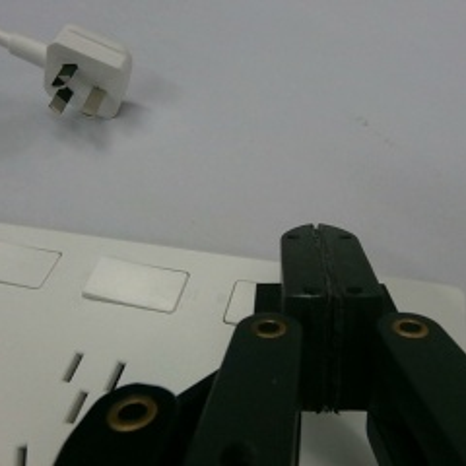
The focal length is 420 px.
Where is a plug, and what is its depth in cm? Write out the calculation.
Pixel: (86, 59)
Edge pixels: (82, 111), (92, 34)
Size in the image = √((92 − 82)² + (111 − 34)²) = 78 px
Physical size ≈ 3.6 cm
Depth = focal length × physical size / size in the image = 420 × 3.6 / 78 = 19.4 cm
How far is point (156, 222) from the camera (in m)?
0.17
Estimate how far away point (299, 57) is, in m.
0.24
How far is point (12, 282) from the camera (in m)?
0.13
